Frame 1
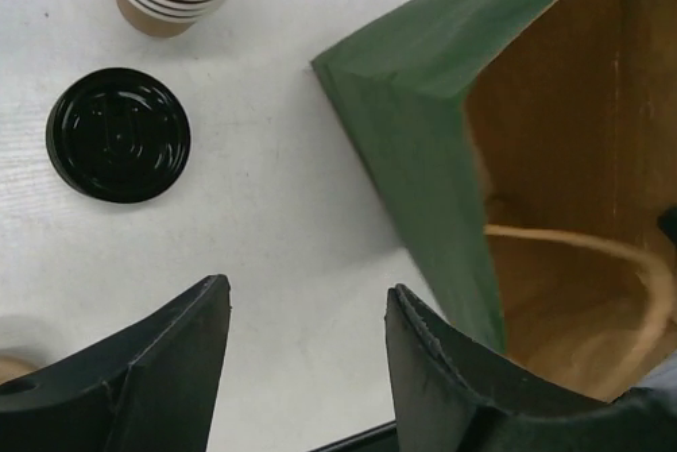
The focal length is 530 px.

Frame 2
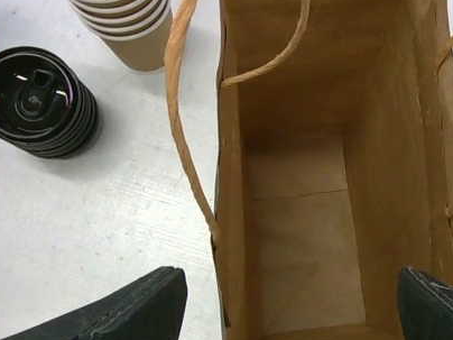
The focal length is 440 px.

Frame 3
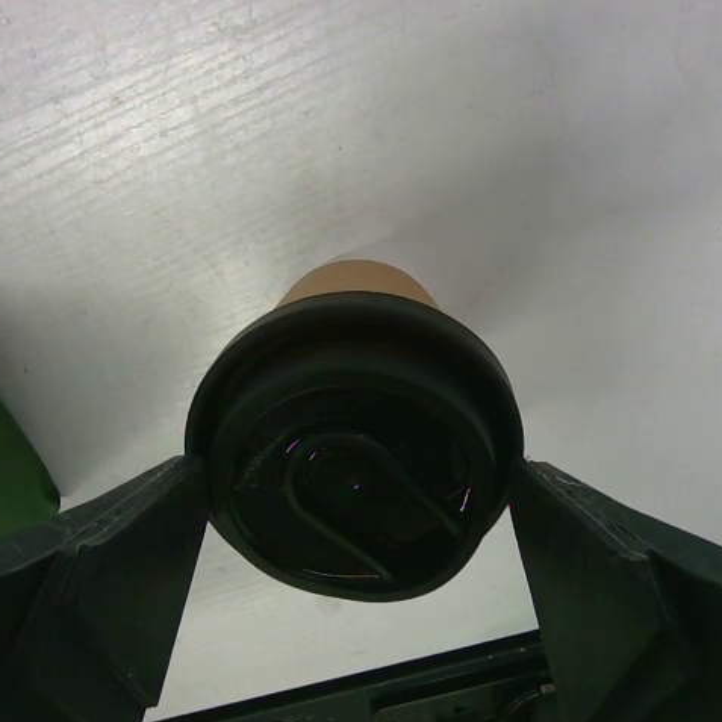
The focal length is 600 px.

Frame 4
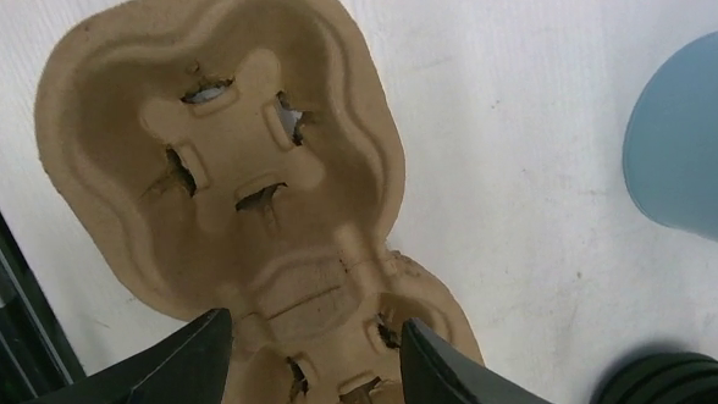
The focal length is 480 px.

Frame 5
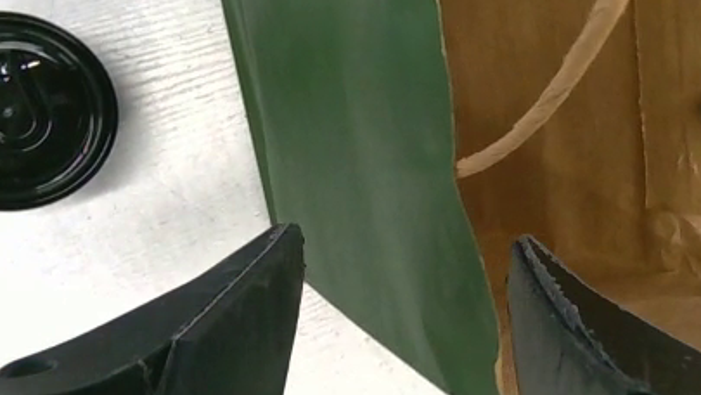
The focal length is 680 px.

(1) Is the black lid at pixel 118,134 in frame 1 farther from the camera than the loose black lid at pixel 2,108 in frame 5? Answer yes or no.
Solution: Yes.
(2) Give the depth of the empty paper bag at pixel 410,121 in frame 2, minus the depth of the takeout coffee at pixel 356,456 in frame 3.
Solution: 13.5 cm.
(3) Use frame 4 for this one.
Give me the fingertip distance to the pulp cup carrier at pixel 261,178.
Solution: Approximately 6.5 cm.
